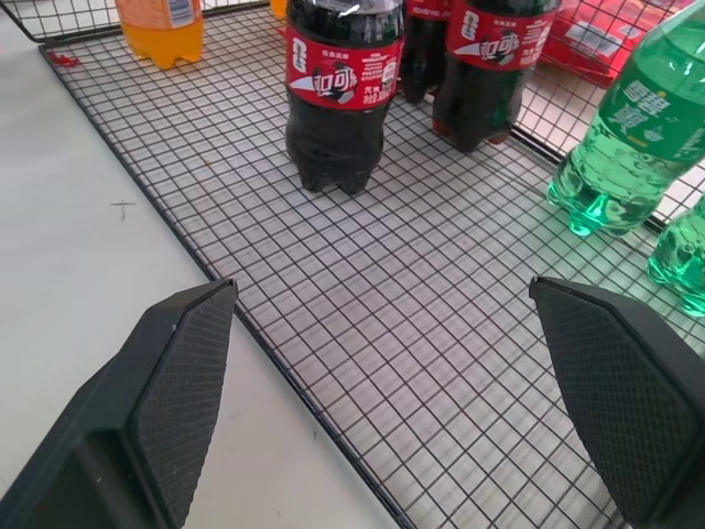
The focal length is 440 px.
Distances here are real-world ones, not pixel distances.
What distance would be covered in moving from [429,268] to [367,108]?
3.79 inches

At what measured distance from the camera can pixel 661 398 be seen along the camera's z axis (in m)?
0.061

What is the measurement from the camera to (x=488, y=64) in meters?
0.266

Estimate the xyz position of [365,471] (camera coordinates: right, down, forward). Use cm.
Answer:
(0.8, 8.6, 18.0)

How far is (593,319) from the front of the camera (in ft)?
0.253

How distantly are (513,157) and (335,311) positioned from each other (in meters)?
0.204

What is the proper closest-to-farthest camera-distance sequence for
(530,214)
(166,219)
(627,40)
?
(166,219)
(530,214)
(627,40)

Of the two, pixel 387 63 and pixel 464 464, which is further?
pixel 387 63

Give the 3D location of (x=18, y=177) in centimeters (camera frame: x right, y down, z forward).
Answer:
(-20.2, -5.2, 26.5)

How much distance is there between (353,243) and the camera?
261mm

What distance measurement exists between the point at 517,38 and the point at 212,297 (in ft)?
0.816

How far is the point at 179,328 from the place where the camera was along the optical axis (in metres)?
0.071

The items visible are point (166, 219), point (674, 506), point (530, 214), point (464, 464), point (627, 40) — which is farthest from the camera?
point (627, 40)

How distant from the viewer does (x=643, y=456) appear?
0.065 meters

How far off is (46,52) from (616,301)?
0.448m

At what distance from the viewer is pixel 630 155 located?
0.768 ft

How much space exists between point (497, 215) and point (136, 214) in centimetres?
22.9

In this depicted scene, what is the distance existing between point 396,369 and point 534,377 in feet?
0.231

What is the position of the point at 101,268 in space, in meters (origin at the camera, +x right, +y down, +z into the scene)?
(-0.130, 0.003, 0.230)

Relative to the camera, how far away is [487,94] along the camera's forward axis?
0.284 meters

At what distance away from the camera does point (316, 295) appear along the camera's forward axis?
23.4 cm

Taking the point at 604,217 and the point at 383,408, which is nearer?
the point at 383,408

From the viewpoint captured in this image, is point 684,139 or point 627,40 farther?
point 627,40
